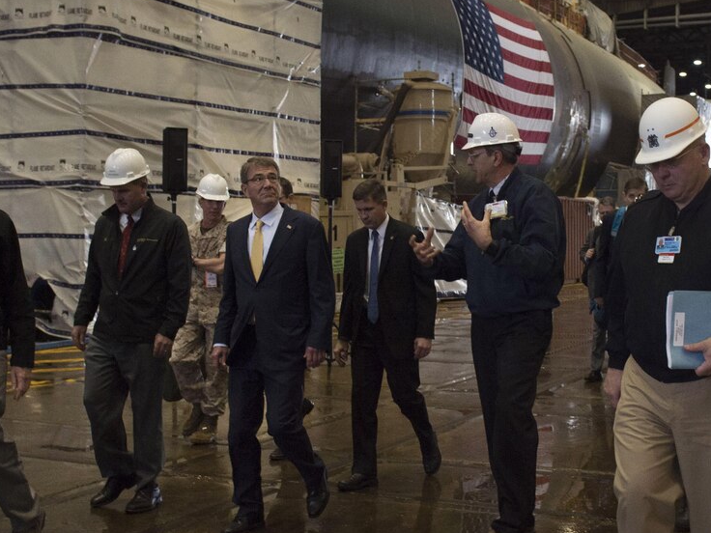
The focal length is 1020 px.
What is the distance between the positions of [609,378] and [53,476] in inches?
147

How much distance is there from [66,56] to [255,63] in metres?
3.15

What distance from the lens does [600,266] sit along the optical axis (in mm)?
7558

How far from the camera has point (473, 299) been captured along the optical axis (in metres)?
4.74

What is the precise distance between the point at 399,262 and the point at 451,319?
36.7ft

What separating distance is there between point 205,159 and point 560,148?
47.5ft

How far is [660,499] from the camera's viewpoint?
3267mm

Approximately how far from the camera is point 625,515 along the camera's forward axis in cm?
330

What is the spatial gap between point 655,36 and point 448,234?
2713 centimetres

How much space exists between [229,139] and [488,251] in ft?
32.3

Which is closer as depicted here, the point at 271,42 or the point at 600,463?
the point at 600,463

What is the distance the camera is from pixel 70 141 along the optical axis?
11771 mm

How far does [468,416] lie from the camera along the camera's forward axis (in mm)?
8106

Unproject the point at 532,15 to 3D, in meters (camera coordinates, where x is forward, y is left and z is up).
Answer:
(26.34, -4.55, 6.44)

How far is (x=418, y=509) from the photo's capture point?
17.5ft

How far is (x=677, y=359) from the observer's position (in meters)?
3.20

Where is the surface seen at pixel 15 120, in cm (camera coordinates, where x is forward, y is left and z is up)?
(1198, 404, 174)

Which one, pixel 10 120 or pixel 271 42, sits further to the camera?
pixel 271 42

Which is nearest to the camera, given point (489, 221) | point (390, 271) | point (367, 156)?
point (489, 221)

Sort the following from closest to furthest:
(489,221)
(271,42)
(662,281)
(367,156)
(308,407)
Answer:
(662,281), (489,221), (308,407), (271,42), (367,156)

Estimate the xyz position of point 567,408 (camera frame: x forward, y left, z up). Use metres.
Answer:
(8.50, -1.75, -1.18)

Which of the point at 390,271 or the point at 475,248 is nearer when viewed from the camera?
the point at 475,248

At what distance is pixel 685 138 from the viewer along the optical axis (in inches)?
131
